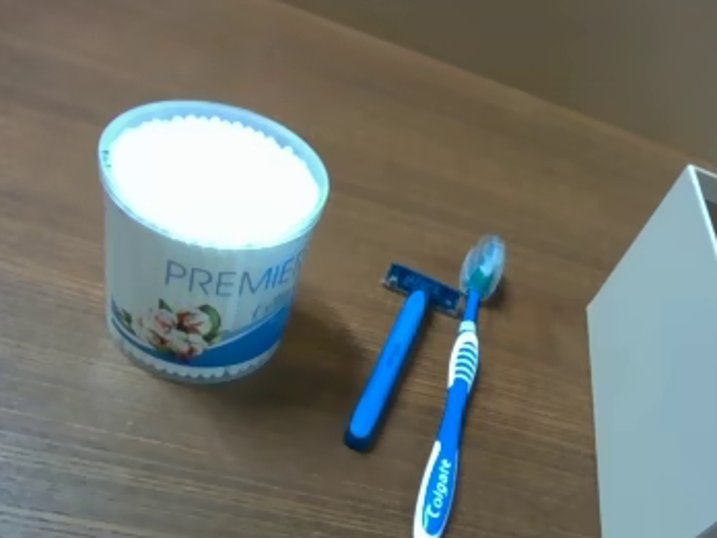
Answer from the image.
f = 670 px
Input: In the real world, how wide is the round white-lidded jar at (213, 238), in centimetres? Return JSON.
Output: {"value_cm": 6.9}
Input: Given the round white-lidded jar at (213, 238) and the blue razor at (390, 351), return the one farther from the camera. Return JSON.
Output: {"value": "blue razor"}
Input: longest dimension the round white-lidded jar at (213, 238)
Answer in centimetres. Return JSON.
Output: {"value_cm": 10.9}
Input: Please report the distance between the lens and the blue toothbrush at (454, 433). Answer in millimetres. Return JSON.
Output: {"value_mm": 286}
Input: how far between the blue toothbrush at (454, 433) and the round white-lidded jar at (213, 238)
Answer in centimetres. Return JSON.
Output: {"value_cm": 12.9}
